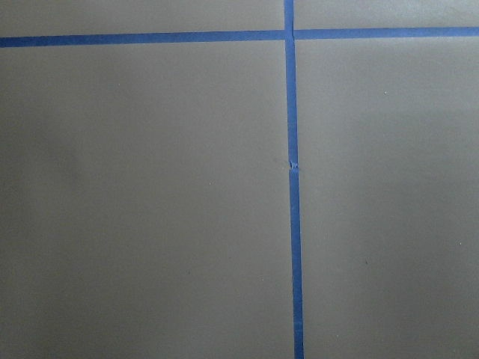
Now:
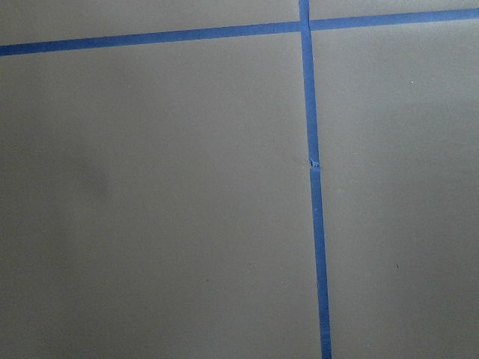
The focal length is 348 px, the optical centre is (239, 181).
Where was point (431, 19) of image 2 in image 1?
[405, 35]
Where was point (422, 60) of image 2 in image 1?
[395, 73]
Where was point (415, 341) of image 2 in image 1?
[380, 332]
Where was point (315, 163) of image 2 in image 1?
[294, 164]
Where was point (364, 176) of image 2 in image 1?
[339, 178]
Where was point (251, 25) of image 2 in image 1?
[239, 31]
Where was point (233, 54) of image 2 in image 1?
[221, 58]
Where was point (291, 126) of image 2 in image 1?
[273, 129]
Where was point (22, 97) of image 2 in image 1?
[13, 89]
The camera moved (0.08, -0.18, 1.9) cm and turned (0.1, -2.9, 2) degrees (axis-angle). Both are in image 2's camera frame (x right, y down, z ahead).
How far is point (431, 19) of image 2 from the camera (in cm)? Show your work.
Match in image 1: (405, 35)
Lens distortion: small
With the camera's turn undone = (405, 35) rotated by (-0.1, 2.9, -2) degrees = (422, 26)
Parallax in x = 422 - 431 = -9 px, too small to triangulate
Depth by eye ≈ 32.9 cm
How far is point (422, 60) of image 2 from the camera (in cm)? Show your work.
Match in image 1: (395, 73)
Lens distortion: small
With the camera's turn undone = (395, 73) rotated by (-0.1, 2.9, -2) degrees = (413, 65)
Parallax in x = 413 - 422 = -9 px, too small to triangulate
Depth by eye ≈ 33.1 cm
